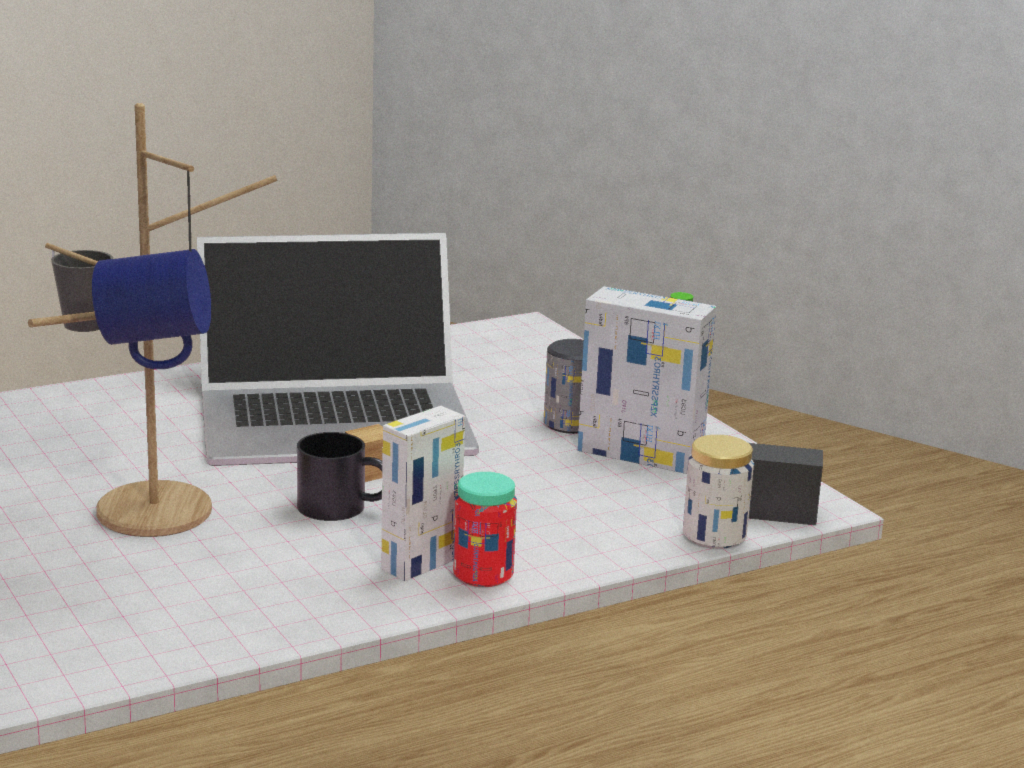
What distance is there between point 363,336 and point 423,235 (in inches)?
6.55

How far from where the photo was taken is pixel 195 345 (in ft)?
16.566

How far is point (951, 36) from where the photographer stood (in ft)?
14.566

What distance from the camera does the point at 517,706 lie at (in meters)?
3.489

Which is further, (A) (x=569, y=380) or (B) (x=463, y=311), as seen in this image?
(B) (x=463, y=311)

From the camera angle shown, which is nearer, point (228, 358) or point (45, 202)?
point (228, 358)

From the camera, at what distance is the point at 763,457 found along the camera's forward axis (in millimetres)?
2134

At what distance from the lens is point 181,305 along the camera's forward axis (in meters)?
1.860

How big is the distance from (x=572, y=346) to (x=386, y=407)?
0.263 metres

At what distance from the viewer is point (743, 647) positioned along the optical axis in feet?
12.269

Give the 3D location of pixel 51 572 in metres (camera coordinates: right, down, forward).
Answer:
(-0.502, 0.205, 1.958)

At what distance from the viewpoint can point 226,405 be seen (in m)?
2.391

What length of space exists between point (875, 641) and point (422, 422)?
2096 mm

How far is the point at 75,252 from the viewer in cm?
205.5

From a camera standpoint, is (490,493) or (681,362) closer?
(490,493)

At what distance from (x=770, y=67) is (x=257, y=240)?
256.4cm

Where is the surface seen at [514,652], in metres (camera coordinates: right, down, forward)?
(0.005, 0.550, 3.683)
